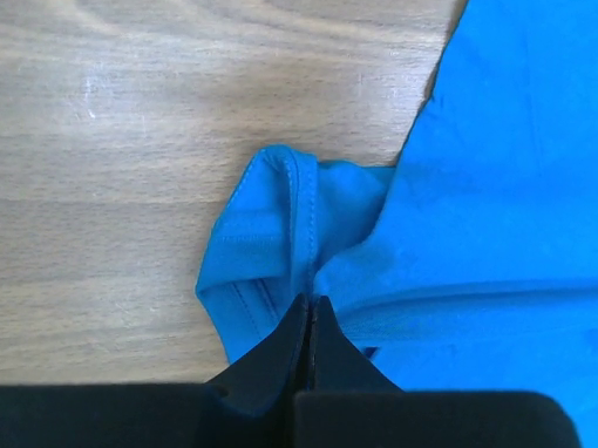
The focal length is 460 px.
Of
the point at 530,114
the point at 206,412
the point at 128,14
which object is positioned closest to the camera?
the point at 206,412

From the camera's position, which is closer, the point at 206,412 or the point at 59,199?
the point at 206,412

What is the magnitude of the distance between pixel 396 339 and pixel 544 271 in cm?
6.8

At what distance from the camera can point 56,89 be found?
151 mm

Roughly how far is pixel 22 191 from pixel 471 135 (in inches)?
6.14

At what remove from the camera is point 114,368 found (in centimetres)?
17.3

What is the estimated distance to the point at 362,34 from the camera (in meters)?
0.15

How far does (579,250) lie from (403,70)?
0.341 feet

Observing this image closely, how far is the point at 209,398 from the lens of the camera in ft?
0.12

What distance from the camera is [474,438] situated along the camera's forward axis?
1.17 inches

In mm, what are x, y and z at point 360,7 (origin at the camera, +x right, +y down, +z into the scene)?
(21, -71, 153)

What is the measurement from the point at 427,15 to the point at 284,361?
0.416 ft

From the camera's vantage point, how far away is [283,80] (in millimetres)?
156

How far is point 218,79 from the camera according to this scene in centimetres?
15.4

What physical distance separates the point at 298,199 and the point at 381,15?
2.65 inches

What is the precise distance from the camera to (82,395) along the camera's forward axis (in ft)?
0.11

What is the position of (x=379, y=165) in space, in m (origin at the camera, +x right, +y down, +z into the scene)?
(0.029, -0.021, 0.166)

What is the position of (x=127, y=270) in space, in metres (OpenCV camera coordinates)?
(-0.060, 0.016, 0.165)

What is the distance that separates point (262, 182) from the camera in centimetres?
16.0

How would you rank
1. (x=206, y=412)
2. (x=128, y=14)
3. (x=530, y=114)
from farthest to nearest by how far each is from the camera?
(x=530, y=114) > (x=128, y=14) > (x=206, y=412)

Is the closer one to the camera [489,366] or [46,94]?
[46,94]

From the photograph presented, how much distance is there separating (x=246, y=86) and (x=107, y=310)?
3.67 inches
